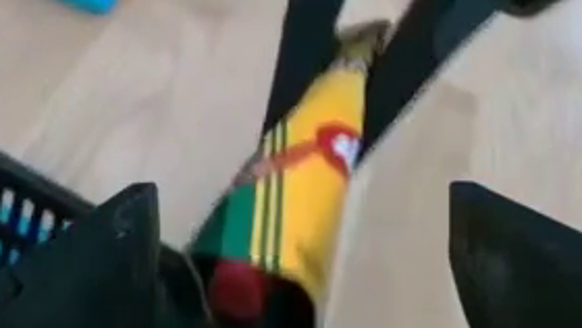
- In this picture, how far from the camera is point 271,119? (in inches)
- 5.7in
- please estimate depth for point 169,25
(in inches)
- 12.8in
- Estimate the camera's range to point 373,241. (in inches)
- 11.6in
- What's the camera's distance to point 82,123? (in inches)
- 10.8in
- the depth at point 487,231? (in inches)
- 3.8in
- Could you estimate how far point 441,42 is from the camera? (in inches)
- 5.6in
